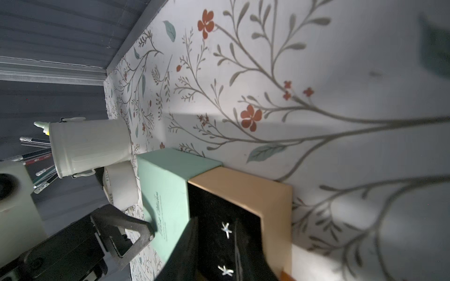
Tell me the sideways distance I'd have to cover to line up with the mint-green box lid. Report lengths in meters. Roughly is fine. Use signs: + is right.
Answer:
-0.04
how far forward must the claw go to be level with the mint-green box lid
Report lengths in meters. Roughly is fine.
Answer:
0.04
